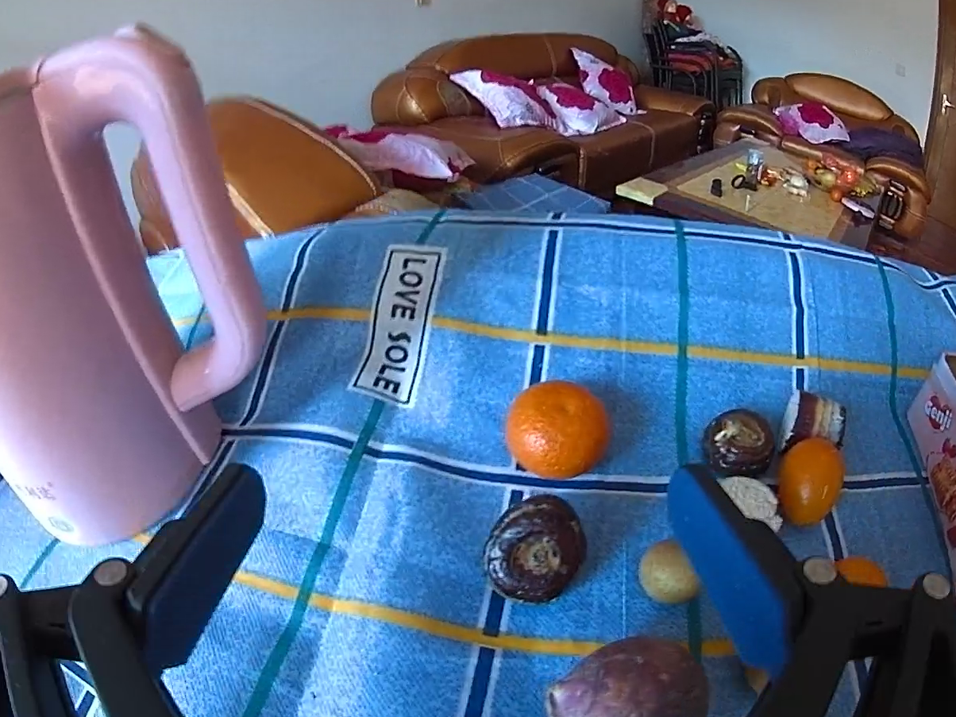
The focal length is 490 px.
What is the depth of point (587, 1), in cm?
291.7
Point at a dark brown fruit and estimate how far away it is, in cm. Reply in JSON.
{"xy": [534, 547], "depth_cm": 16.3}
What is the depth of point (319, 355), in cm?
27.1
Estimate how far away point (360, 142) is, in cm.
127.2
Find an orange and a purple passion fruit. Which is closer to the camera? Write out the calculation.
Orange: pixel (557, 428), depth ≈ 19.8 cm
Purple passion fruit: pixel (630, 706), depth ≈ 9.5 cm
Depths: 9.5 < 19.8
Closer to the camera: purple passion fruit
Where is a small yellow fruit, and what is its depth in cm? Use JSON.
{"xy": [668, 571], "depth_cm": 15.2}
